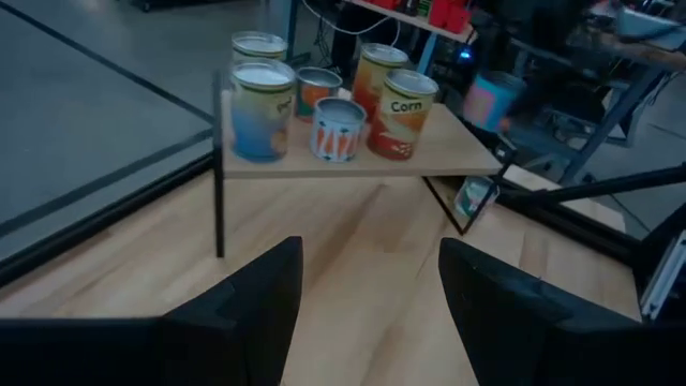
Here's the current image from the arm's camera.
For my lab report, what is the width of the corn can at x=263, y=78? Use inches.
=> 2.5 inches
Depth of the corn can at x=263, y=78 from the viewer? Use inches.
=> 14.0 inches
Length of the corn can at x=263, y=78 (longest side)? Use inches.
=> 4.5 inches
Find the distance between the silver-topped can at x=255, y=44 and the camera. Use inches.
=> 16.7 inches
